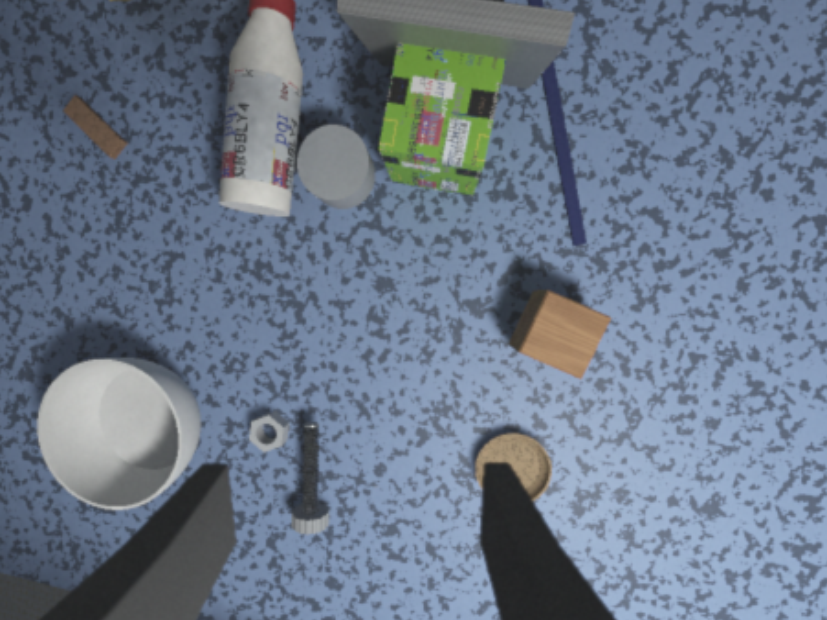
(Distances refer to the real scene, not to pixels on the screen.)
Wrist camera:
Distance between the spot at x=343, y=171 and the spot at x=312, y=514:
25.1 centimeters
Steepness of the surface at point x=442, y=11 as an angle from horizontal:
16°
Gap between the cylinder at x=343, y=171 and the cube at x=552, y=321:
13.9 centimeters
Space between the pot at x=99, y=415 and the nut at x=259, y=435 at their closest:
3.8 centimeters
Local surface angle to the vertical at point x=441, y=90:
90°
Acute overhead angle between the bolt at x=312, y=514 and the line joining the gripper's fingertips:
88°
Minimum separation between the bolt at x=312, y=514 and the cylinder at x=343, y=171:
16.2 centimeters
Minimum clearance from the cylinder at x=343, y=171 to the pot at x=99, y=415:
16.9 centimeters
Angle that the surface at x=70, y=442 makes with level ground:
79°
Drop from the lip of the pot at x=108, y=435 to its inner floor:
4.3 centimeters
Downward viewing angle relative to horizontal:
86°
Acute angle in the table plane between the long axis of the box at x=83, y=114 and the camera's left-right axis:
44°
